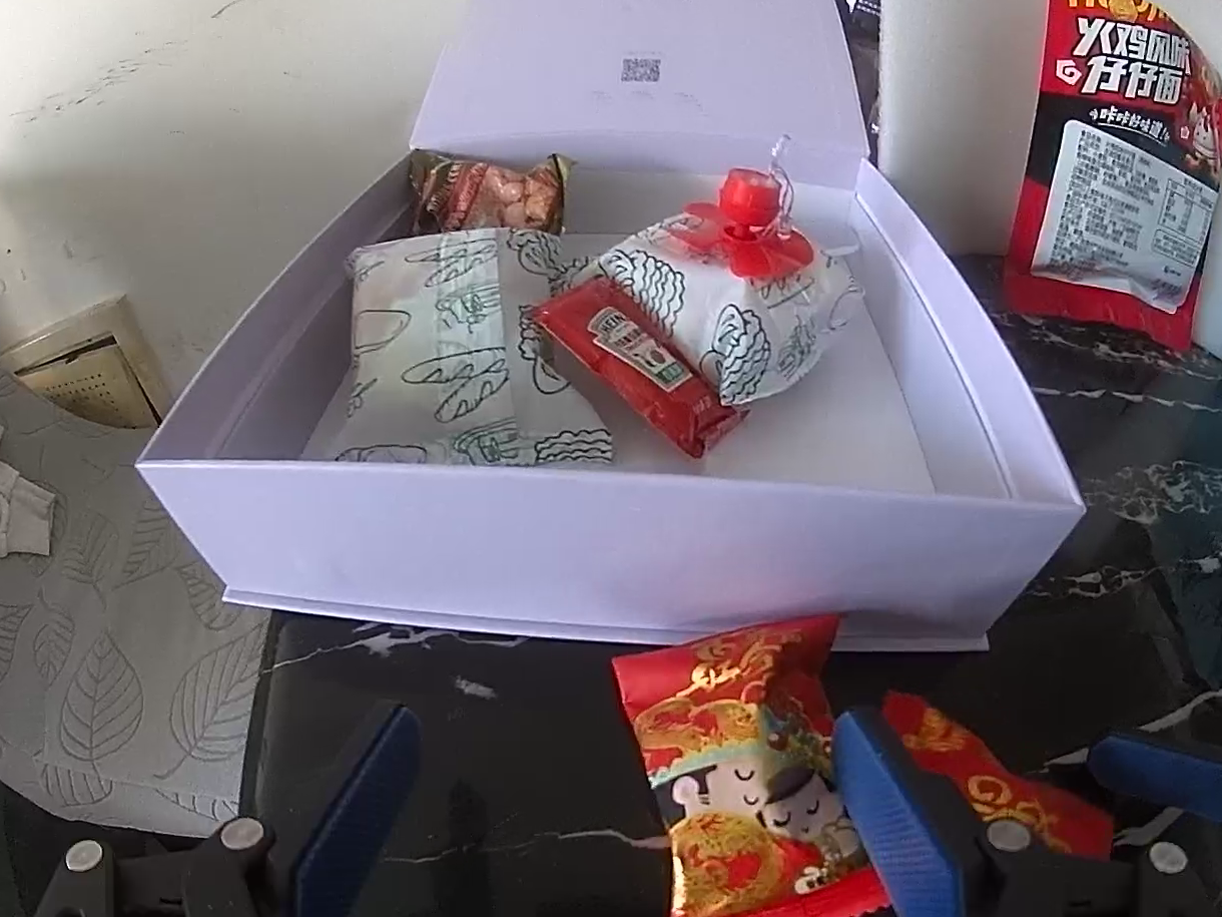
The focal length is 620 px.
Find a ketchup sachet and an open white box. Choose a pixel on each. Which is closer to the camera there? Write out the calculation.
Ketchup sachet: pixel (639, 373), depth ≈ 17.8 cm
Open white box: pixel (599, 573), depth ≈ 13.2 cm
Compare the depths: 13.2 < 17.8
Closer to the camera: open white box
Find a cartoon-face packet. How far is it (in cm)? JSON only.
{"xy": [739, 794], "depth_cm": 10.5}
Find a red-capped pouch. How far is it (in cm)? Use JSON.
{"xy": [749, 293], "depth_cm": 17.6}
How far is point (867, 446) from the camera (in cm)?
19.2
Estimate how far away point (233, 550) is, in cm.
13.7
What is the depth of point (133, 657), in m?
0.432
